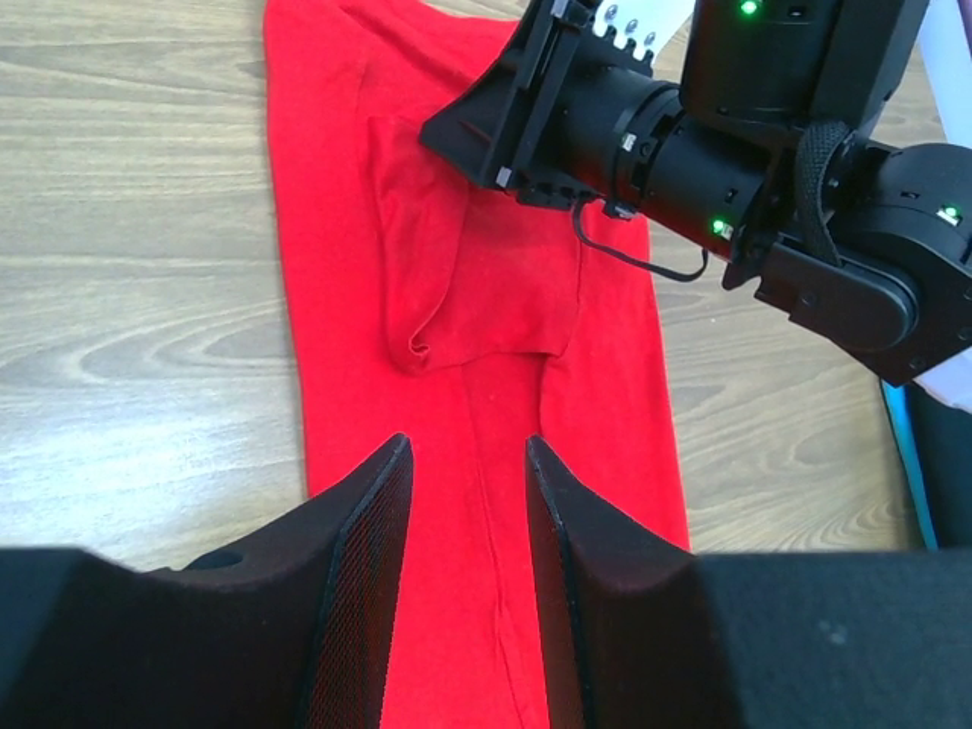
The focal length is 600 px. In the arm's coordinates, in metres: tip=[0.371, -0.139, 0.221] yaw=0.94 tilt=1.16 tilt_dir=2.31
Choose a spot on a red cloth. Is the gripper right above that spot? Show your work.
Red cloth: at (457, 322)
Spot straight below the gripper: (329, 486)
Error right in the picture ≈ 0.071 m
Error up in the picture ≈ 0.101 m
Picture right, in the arm's axes = (cos(yaw), sin(yaw)) = (cos(0.94), sin(0.94)) = (0.590, 0.808)
Picture up, in the arm's axes = (-sin(yaw), cos(yaw)) = (-0.808, 0.590)
Move = error right × picture right + error up × picture up = 0.071 × (0.590, 0.808) + 0.101 × (-0.808, 0.590) = (-0.040, 0.117) m
New position = tip + move = (0.371, -0.139) + (-0.040, 0.117) = (0.331, -0.022) m
Length of the move = √((-0.040)² + 0.117²) = 0.124 m
Lined up (within 0.02 m)? 0.124 ≥ 0.02, so no
